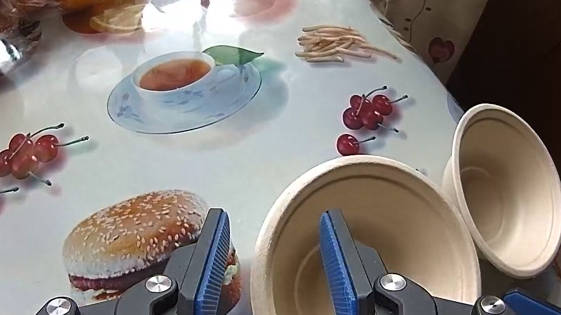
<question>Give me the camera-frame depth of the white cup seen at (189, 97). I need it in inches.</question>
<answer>8.8 in</answer>
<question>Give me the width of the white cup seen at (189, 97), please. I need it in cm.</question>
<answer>6.5 cm</answer>
